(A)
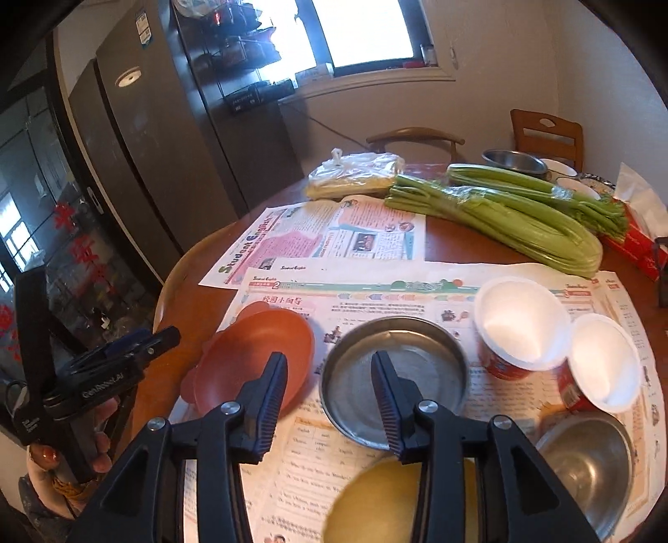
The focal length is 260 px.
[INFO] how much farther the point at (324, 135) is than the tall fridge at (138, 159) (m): 0.43
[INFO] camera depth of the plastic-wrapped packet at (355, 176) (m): 0.49
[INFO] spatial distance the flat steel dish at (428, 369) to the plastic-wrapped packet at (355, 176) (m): 0.42
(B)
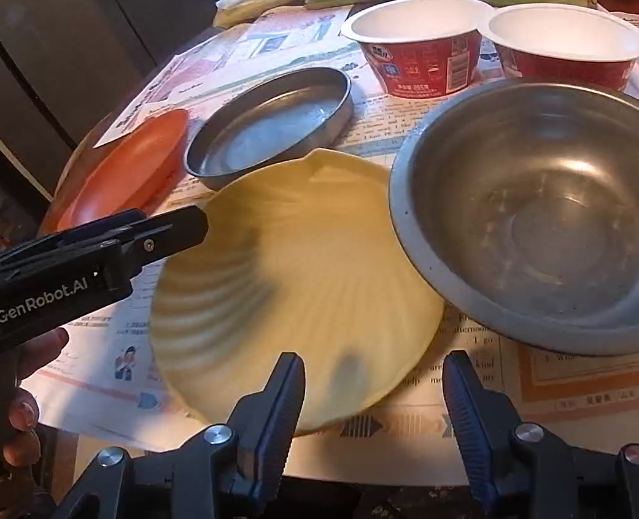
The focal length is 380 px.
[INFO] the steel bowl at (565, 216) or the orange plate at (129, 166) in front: steel bowl
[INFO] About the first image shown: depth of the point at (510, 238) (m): 0.30
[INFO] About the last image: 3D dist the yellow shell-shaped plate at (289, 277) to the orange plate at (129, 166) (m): 0.26
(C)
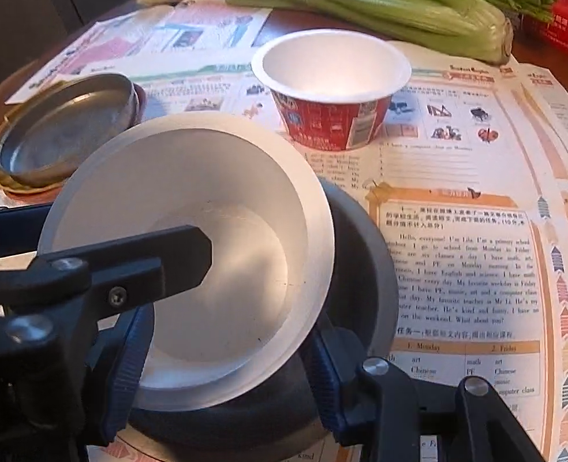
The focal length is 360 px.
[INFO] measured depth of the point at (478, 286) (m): 0.17
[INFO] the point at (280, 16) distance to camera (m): 0.40
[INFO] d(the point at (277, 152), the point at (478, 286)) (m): 0.13
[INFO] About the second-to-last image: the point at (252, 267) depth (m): 0.20
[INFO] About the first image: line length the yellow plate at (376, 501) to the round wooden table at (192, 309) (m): 0.38
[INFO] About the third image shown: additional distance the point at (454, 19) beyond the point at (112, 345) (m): 0.19
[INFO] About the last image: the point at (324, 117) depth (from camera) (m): 0.21
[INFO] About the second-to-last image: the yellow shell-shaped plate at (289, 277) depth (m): 0.19
